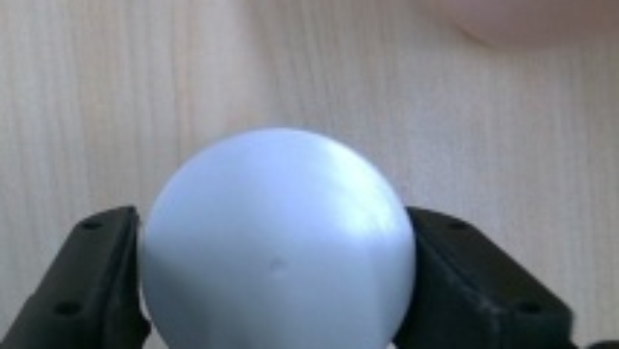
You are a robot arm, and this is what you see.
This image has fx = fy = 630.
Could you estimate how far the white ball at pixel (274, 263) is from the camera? 8.7 cm.
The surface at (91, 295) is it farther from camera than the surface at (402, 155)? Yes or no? No.
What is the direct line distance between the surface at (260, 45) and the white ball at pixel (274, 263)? 7.2 cm.
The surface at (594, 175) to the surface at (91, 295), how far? 12.3 cm.
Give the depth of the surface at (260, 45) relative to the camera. 14.5 cm.
